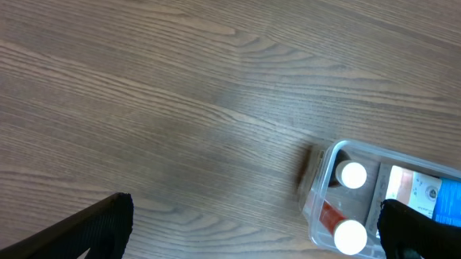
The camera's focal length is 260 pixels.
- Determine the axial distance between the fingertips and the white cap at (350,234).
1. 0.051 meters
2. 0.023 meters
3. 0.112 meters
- 3. 0.112 meters
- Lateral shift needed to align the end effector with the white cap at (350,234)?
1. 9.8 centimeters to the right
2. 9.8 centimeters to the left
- 1. 9.8 centimeters to the right
